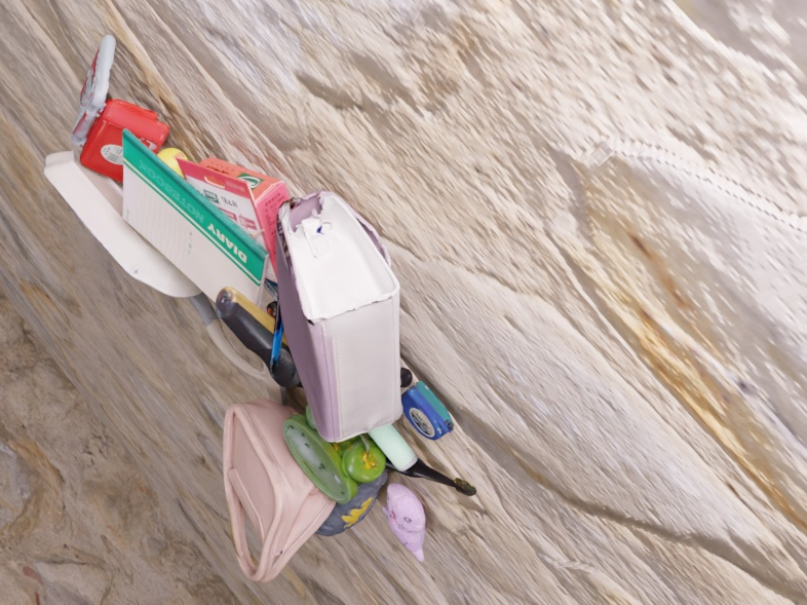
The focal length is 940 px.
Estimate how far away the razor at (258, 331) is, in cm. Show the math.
Edges: (218, 293), (301, 385)
Real size across the line of sight: about 13.0 cm
Apparent size = sqrt((301 - 218)^2 + (385 - 293)^2) = 124 px
Distance = focal length * real size / apparent size = 940 * 13.0 / 124 = 98.5 cm
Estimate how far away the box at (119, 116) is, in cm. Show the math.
Edges: (100, 43), (163, 145)
Real size across the line of sight: about 14.0 cm
Apparent size = sqrt((163 - 100)^2 + (145 - 43)^2) = 120 px
Distance = focal length * real size / apparent size = 940 * 14.0 / 120 = 109.7 cm
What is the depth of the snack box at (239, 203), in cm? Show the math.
Edges: (176, 160), (274, 276)
Real size across the line of sight: about 15.3 cm
Apparent size = sqrt((274 - 176)^2 + (276 - 160)^2) = 152 px
Distance = focal length * real size / apparent size = 940 * 15.3 / 152 = 94.6 cm
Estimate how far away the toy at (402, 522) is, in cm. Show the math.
Edges: (395, 483), (422, 562)
Real size across the line of sight: about 10.0 cm
Apparent size = sqrt((422 - 395)^2 + (562 - 483)^2) = 83 px
Distance = focal length * real size / apparent size = 940 * 10.0 / 83 = 113.3 cm
